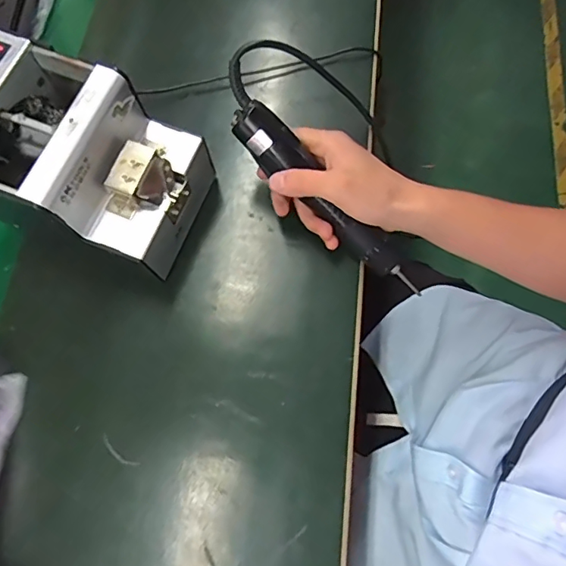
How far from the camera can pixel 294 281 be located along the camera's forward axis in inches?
19.40

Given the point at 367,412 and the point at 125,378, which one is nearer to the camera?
the point at 125,378

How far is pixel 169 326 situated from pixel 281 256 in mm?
126

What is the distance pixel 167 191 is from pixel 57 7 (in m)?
0.36

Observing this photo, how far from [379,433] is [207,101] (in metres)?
0.42

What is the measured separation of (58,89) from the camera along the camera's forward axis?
0.45 meters

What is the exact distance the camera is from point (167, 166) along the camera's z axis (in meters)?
0.43

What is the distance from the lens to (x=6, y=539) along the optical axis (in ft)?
1.43

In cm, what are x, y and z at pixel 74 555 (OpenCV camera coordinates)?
(-16.8, 21.9, 43.4)

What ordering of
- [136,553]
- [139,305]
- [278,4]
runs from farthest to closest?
[278,4] > [139,305] > [136,553]

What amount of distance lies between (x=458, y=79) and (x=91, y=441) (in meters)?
1.35

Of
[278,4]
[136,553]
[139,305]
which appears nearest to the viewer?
[136,553]

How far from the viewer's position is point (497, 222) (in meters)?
0.45

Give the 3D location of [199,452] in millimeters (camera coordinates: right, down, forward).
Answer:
(-72, 147, 456)

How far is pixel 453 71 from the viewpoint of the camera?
136.9 cm

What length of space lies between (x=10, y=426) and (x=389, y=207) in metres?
0.38

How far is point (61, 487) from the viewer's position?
0.45 m

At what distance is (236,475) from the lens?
1.478 ft

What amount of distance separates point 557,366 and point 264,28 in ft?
1.59

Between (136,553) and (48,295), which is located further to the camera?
(48,295)

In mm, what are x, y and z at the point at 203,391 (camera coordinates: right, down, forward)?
(-71, 97, 467)

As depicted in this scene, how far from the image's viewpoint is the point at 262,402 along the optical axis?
0.46 metres
